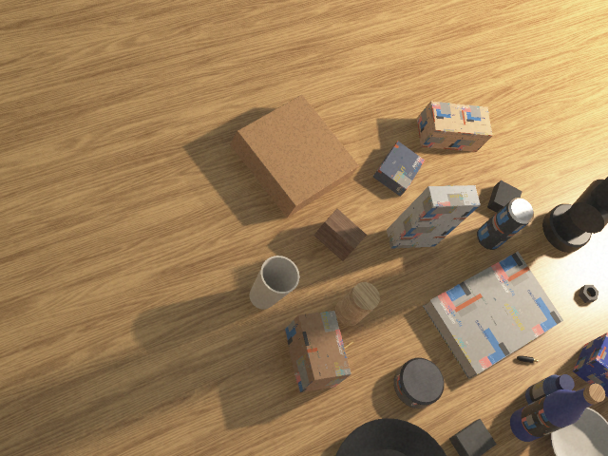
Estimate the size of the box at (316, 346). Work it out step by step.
Actual size ≈ 12.9 cm
Edges: (308, 314), (326, 387)
Apparent size = √((326 − 308)² + (387 − 314)²) = 75 px
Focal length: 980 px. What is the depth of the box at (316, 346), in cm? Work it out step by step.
Depth = focal length × actual size ÷ apparent size = 980 × 12.9 ÷ 75 = 168.6 cm
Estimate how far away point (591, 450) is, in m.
1.801
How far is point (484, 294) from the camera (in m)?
1.832
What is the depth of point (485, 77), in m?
2.097
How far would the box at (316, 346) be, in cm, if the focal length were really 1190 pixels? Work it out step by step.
Depth = focal length × actual size ÷ apparent size = 1190 × 12.9 ÷ 75 = 204.7 cm
